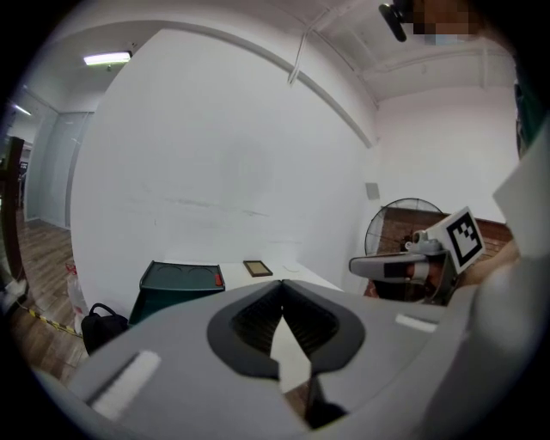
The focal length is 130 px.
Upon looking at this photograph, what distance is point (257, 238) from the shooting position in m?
0.717

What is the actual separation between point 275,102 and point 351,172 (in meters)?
0.916

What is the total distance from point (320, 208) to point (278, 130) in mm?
614

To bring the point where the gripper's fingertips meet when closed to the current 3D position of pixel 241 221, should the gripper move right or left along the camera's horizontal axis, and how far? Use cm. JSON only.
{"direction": "left", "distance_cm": 19.3}

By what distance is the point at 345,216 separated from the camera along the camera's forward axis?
3.790 feet

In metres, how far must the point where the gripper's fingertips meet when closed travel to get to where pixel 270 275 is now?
0.558

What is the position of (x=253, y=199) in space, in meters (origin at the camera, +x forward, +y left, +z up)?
(0.669, 0.125, 0.105)

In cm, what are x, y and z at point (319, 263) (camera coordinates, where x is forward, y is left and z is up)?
(105.3, -36.3, -37.7)

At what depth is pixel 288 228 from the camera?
81.7cm

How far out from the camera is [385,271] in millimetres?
126

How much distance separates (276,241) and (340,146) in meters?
0.987

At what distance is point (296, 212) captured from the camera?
0.835 meters

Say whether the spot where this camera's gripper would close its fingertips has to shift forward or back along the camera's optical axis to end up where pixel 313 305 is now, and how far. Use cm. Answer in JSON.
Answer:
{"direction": "back", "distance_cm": 4.2}

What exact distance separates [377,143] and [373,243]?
1314 mm

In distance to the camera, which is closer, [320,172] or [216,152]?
[216,152]

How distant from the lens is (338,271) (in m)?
1.261

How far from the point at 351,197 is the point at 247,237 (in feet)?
3.488

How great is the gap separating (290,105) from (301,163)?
0.407 meters

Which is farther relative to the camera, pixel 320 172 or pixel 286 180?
pixel 320 172

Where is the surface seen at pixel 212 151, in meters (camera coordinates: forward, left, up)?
(0.525, 0.298, 0.316)

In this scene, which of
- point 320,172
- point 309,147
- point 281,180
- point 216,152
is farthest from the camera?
point 320,172

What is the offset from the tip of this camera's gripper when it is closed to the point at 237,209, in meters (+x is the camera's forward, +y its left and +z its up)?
(0.525, 0.206, 0.106)

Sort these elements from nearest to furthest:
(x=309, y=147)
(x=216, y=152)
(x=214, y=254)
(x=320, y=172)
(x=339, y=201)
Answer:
(x=216, y=152) → (x=214, y=254) → (x=309, y=147) → (x=320, y=172) → (x=339, y=201)

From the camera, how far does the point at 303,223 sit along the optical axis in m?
0.882

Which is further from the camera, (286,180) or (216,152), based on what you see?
(286,180)

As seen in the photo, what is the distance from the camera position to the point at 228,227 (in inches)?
24.58

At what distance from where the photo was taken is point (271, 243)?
0.771 m
